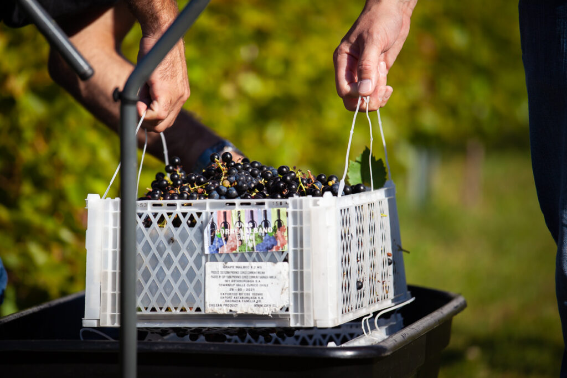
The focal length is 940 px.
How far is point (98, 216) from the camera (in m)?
1.263
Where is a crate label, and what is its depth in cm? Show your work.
Position in the image: (246, 231)
Edge pixels: (204, 235), (287, 227)
Apparent size = √((287 − 204)² + (235 − 227)²) = 83 px
Physical size ≈ 11.1 cm
Distance = focal length × physical size / apparent size = 940 × 11.1 / 83 = 125.7 cm
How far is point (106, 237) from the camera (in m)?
1.269
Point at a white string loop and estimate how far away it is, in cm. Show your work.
Position in the image: (372, 139)
Edge pixels: (340, 195), (370, 97)
Apparent size = √((370 − 340)² + (195 − 97)²) = 102 px
Physical size ≈ 14.9 cm
Distance = focal length × physical size / apparent size = 940 × 14.9 / 102 = 137.3 cm
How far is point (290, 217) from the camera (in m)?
1.235
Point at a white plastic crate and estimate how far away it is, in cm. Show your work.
Position in the image: (298, 269)
Edge pixels: (87, 269), (402, 258)
Apparent size = √((402 − 87)² + (269 − 258)²) = 315 px
Physical size ≈ 42.4 cm
Distance = focal length × physical size / apparent size = 940 × 42.4 / 315 = 126.5 cm
